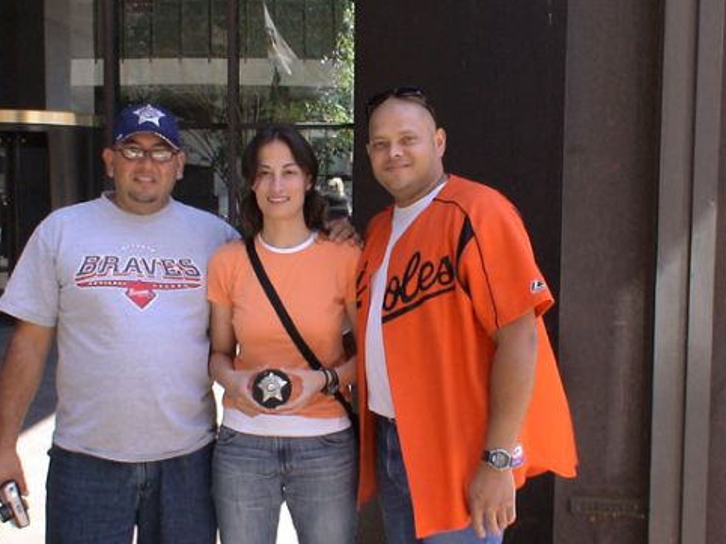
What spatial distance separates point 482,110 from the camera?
3092 millimetres

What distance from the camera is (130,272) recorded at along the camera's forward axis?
264 centimetres

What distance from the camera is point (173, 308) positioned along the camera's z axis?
8.69 feet

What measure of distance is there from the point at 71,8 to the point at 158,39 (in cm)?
137

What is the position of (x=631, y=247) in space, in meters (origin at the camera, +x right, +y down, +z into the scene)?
(0.78, -0.07, 2.79)

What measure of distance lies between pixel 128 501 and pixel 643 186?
5.67ft

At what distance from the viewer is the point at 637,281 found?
2.79m

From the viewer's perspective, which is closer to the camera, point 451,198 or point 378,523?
point 451,198

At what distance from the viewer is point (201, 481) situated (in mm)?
2755

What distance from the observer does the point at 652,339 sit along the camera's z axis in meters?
2.77

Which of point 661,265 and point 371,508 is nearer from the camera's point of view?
point 661,265

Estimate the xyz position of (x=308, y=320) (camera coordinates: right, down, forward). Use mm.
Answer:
(-147, 128, 2536)

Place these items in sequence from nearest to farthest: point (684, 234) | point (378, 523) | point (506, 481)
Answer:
point (506, 481), point (684, 234), point (378, 523)

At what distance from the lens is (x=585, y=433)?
2856mm

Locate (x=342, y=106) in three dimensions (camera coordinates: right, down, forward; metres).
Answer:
(-0.27, -2.15, 12.45)

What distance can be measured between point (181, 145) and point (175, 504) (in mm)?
1039

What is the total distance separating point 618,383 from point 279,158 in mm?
1196

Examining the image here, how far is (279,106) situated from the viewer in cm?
1270

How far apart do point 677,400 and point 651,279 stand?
0.35 metres

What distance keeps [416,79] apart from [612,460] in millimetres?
1448

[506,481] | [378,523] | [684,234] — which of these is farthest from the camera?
[378,523]

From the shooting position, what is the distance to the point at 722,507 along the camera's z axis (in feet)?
8.94

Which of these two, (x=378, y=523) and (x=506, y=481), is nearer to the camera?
(x=506, y=481)
